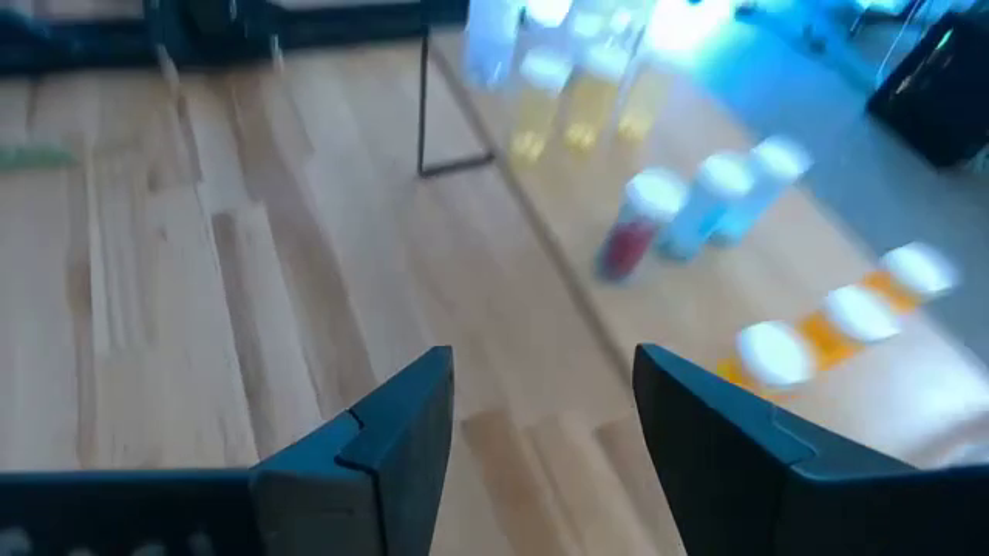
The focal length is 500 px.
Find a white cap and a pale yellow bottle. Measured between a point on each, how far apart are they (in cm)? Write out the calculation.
White cap: at (859, 314), depth ≈ 20.7 cm
Pale yellow bottle: at (547, 68), depth ≈ 27.5 cm
Offset across the image ≈ 18.1 cm
Depth offset = 27.5 - 20.7 = 6.8 cm
Total distance = √(offset across the image² + depth offset²) = √(18.1² + 6.8²) = 19.3 cm
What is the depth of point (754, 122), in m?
2.198
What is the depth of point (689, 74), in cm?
40.8
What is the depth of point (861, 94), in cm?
248.9
